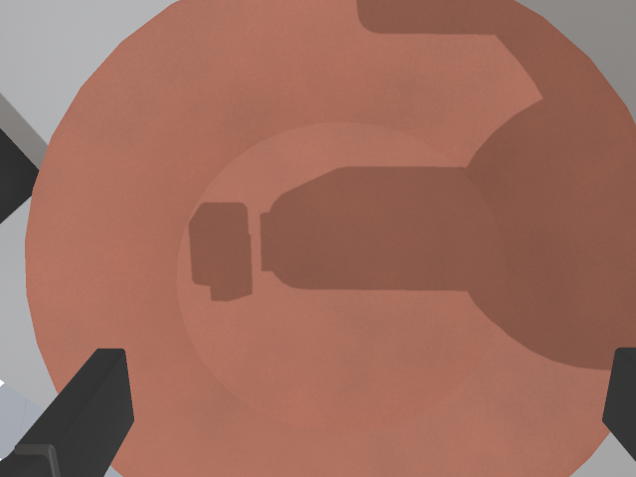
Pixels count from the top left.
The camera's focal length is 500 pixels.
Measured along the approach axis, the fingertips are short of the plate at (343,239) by 5 cm.
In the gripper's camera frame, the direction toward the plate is up.
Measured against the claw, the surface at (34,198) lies left.
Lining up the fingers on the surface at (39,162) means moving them 10 cm to the left and 4 cm up.
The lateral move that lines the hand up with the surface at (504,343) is 5 cm to the right.
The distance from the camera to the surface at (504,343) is 16 cm.
